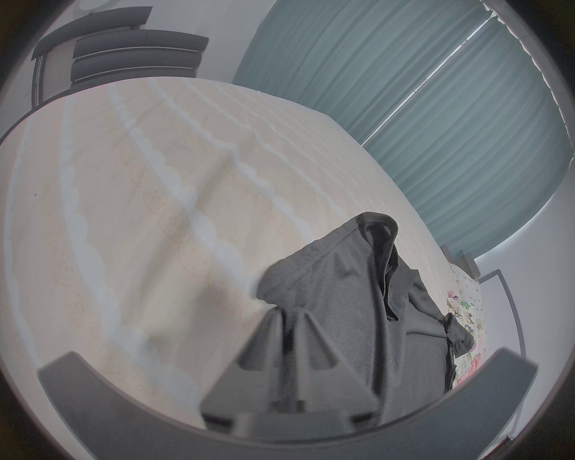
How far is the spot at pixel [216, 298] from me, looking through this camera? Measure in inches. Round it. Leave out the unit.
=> 3
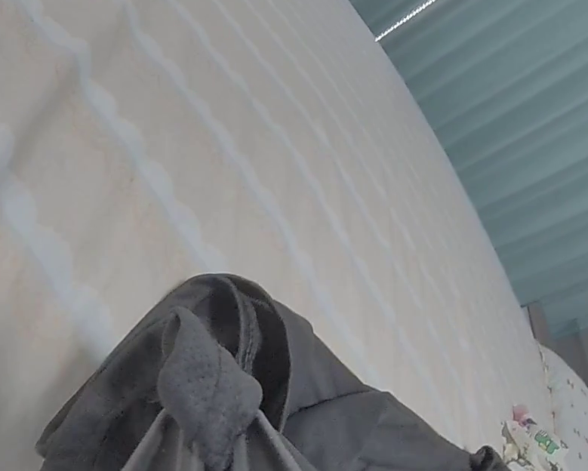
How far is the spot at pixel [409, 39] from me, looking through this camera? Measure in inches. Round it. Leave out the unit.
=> 52
